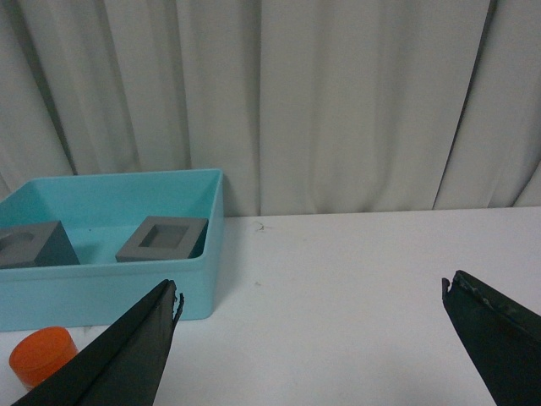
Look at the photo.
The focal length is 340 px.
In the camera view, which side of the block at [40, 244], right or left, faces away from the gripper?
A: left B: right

A

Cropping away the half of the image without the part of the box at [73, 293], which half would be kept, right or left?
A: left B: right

A

